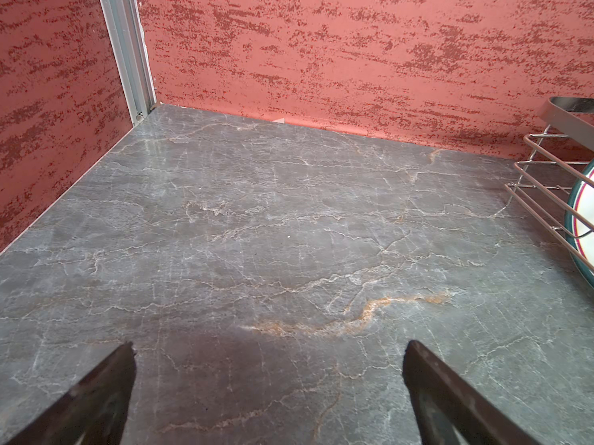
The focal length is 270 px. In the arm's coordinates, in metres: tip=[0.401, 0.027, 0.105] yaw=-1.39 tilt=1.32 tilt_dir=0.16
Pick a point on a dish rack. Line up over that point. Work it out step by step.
Dish rack: pixel (586, 125)
Going straight down, the gripper lands at: (255, 429)
Gap right in the picture ~ 0.257 m
Gap up in the picture ~ 0.162 m
Picture right, in the arm's axes = (cos(yaw), sin(yaw)) = (cos(-1.39), sin(-1.39)) = (0.180, -0.984)
Picture up, in the arm's axes = (-sin(yaw), cos(yaw)) = (0.984, 0.180)
Move = gap right * picture right + gap up * picture up = 0.257 * (0.180, -0.984) + 0.162 * (0.984, 0.180) = (0.206, -0.224) m
New position = tip + move = (0.401, 0.027) + (0.206, -0.224) = (0.607, -0.197) m
Length of the move = sqrt(0.206**2 + (-0.224)**2) = 0.304 m
Lined up to begin with (within 0.02 m)? 0.304 >= 0.02, so no
